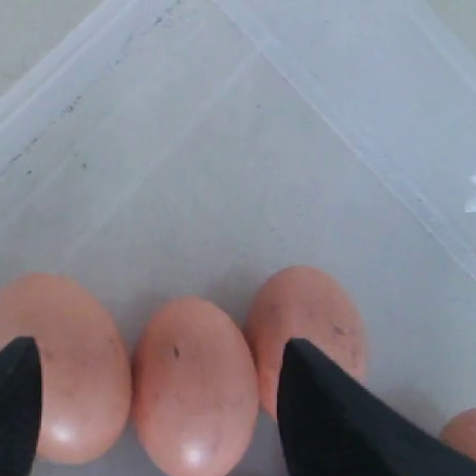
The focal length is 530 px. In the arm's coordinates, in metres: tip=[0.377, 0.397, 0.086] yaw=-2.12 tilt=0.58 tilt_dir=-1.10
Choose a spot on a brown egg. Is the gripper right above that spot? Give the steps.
Brown egg: at (196, 386)
Going straight down, the gripper lands at: (116, 356)
Error right in the image ≈ 0.024 m
Error up in the image ≈ -0.009 m
Image right, in the arm's axes = (cos(yaw), sin(yaw)) = (cos(-2.12), sin(-2.12)) = (-0.522, -0.853)
Image up, in the arm's axes = (-sin(yaw), cos(yaw)) = (0.853, -0.522)
Move = error right · image right + error up · image up = 0.024 · (-0.522, -0.853) + (-0.009) · (0.853, -0.522) = (-0.020, -0.016) m
Goal = tip + move = (0.377, 0.397) + (-0.020, -0.016) = (0.357, 0.381) m
Length of the move = √((-0.020)² + (-0.016)²) = 0.026 m
Lined up (within 0.02 m)? 0.026 ≥ 0.02, so no
